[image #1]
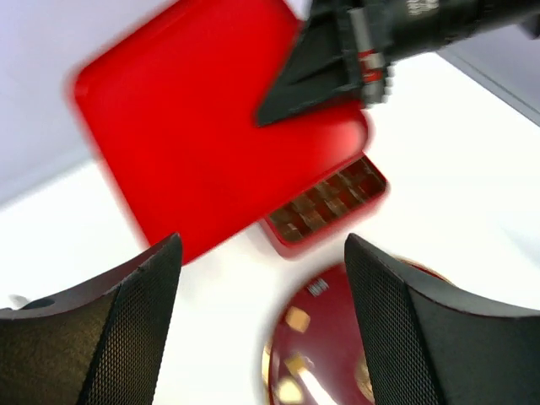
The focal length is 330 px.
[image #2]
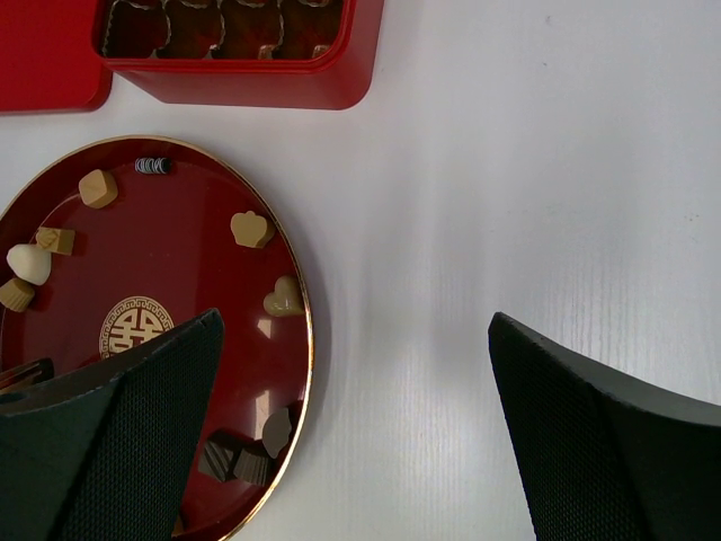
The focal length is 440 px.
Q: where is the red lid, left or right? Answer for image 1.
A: left
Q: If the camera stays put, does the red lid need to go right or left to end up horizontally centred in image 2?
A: right
